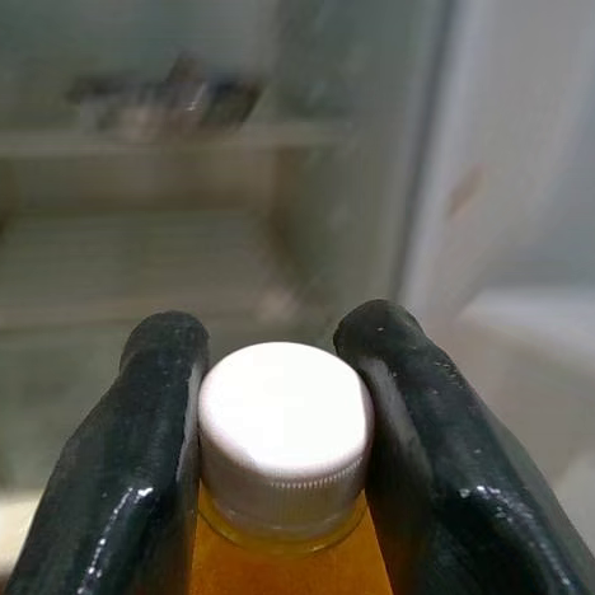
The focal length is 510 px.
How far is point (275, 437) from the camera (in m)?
0.07
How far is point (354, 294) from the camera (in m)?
0.47
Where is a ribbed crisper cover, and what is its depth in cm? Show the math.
Location: (286, 410)
Endpoints: (272, 533), (293, 344)
Apparent size = sqrt((293 - 272)^2 + (533 - 344)^2) = 190 px
Real size ≈ 2.9 cm
Distance from the camera = focal length * real size / apparent size = 510 * 2.9 / 190 = 7.8 cm
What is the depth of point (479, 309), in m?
0.24
